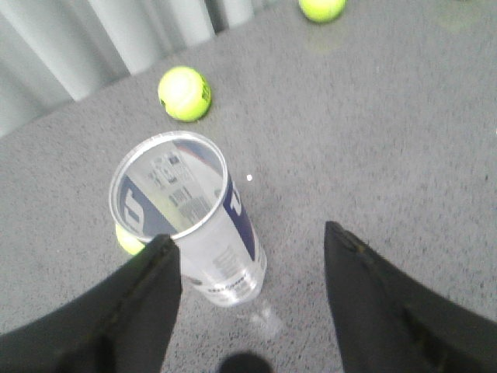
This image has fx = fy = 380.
- Can I get the width of the tennis ball at [183, 91]? Roughly is fine.
- ~0.07 meters
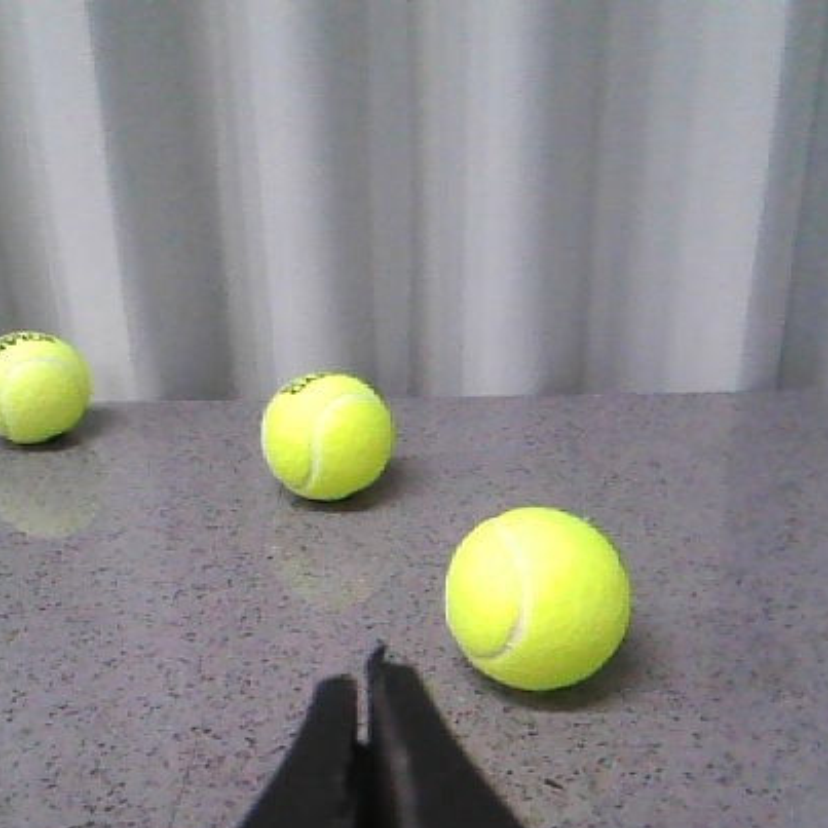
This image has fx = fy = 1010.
- Can I get the width of the yellow ball at [327, 426]? Roughly is fine.
- ~0.07 meters
